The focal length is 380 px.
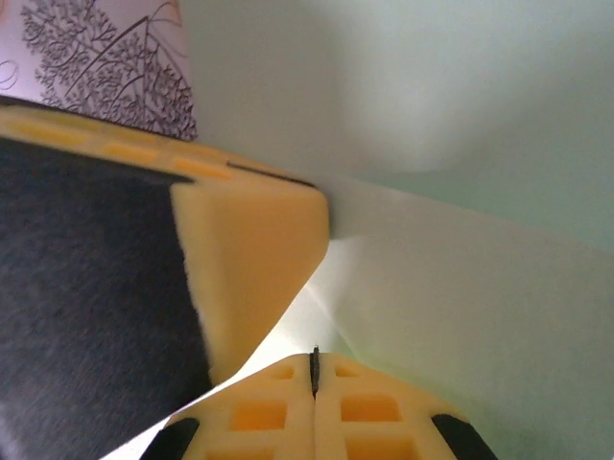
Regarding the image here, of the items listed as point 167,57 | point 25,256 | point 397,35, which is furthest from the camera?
point 167,57

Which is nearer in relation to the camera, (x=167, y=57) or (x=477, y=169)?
(x=477, y=169)

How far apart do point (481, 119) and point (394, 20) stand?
2.3 centimetres

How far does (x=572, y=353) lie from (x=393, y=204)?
4.4 cm

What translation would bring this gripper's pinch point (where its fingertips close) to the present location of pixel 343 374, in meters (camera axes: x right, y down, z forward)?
(0.006, -0.005, -0.013)

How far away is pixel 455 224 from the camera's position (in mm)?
73

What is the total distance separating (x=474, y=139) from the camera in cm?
6.6

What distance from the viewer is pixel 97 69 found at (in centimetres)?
11.0

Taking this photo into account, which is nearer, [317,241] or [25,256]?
[25,256]

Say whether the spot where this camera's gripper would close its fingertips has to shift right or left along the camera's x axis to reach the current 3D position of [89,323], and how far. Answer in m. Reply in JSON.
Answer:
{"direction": "left", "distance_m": 0.031}

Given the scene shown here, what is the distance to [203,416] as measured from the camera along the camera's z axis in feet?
0.207

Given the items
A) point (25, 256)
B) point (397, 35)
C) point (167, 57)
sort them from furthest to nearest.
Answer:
point (167, 57) → point (397, 35) → point (25, 256)

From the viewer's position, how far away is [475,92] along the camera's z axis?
0.209 ft

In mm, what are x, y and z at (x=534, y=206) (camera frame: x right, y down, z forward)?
(40, -4, 65)

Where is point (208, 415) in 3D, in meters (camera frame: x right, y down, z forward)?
(-0.017, 0.032, 0.063)

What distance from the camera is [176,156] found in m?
0.071

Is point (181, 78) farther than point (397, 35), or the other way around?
point (181, 78)

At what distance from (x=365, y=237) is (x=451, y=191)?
2.2cm

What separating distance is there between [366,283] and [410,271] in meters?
0.012

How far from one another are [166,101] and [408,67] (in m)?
0.066

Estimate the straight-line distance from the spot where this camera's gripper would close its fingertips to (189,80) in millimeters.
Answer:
80

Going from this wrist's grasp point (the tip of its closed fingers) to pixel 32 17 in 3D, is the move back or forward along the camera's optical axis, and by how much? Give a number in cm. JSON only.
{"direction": "forward", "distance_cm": 2.3}

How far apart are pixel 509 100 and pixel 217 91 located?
0.064 m

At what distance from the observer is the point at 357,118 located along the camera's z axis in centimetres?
7.6

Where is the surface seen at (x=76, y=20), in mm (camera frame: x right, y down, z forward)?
(-68, -61, 107)

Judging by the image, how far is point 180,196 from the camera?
0.161 ft

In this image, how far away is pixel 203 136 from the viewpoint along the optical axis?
0.322ft
